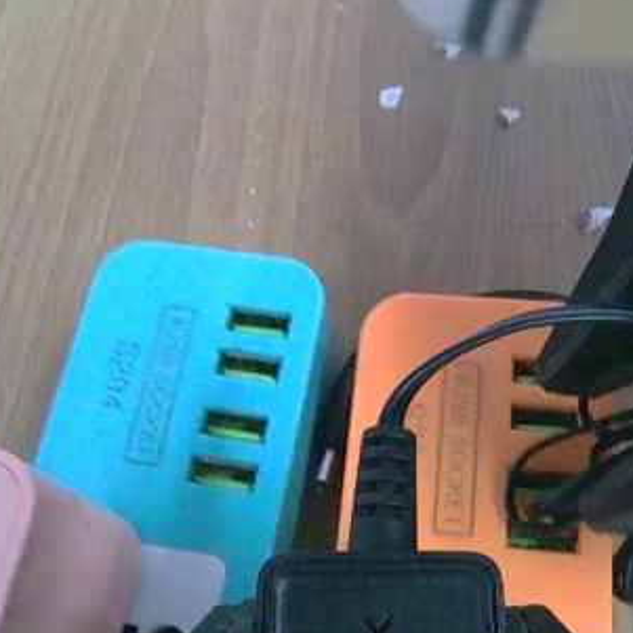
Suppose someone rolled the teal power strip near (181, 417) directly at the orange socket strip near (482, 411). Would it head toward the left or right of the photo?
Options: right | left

right

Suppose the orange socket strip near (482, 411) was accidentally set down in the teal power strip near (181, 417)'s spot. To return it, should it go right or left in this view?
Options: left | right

right

